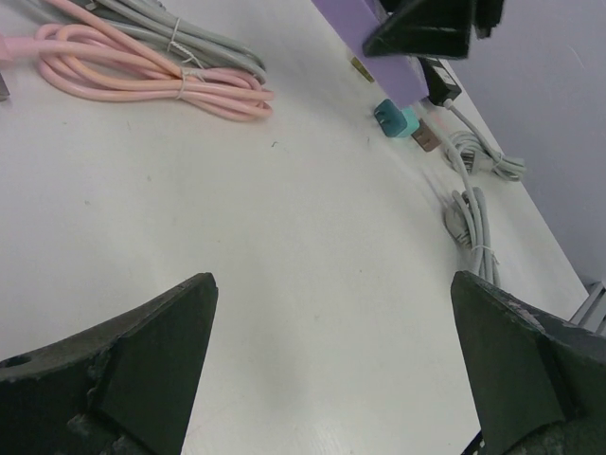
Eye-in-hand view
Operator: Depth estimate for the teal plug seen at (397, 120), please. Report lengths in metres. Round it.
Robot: Roughly 0.47 m from the viewpoint.
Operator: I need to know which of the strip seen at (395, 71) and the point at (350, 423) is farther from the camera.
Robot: The strip seen at (395, 71) is more distant.
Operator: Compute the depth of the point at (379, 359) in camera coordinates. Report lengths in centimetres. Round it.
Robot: I'd estimate 32 cm.
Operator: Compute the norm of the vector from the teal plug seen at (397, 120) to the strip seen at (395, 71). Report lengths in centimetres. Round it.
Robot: Close to 15 cm.
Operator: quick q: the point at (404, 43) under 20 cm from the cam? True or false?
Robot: false
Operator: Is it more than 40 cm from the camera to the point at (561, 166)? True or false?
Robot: true
